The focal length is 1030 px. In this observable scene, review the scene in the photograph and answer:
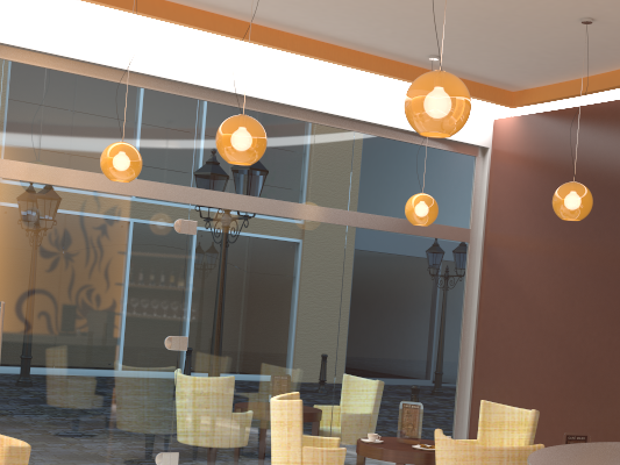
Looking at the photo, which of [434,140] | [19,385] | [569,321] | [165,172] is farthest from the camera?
[434,140]

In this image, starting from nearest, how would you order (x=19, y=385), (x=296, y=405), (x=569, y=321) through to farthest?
(x=296, y=405)
(x=19, y=385)
(x=569, y=321)

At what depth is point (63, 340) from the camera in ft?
27.4

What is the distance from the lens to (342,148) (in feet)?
32.3

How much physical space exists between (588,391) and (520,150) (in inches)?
102

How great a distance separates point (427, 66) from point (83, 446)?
4.56 metres

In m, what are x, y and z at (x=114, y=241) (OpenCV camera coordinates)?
(-1.60, 0.08, 8.60)

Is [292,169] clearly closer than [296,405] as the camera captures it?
No

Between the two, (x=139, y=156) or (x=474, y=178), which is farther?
(x=474, y=178)

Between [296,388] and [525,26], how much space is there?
3826 millimetres

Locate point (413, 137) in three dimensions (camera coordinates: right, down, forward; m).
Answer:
(1.03, -0.94, 10.28)

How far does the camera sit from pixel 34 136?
8.27 m

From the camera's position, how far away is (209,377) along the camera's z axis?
903 cm

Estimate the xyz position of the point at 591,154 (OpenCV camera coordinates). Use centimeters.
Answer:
(262, -73, 953)

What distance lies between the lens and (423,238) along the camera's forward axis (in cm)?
1034

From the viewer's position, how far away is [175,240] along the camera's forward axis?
8888mm

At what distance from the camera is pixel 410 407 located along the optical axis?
26.5 feet

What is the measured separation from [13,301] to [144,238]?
3.93 ft

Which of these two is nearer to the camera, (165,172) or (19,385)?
(19,385)

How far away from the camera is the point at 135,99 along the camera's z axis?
8.73 metres

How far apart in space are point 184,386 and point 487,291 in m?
3.41

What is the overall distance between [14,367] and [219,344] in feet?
5.84

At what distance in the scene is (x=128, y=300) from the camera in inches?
341
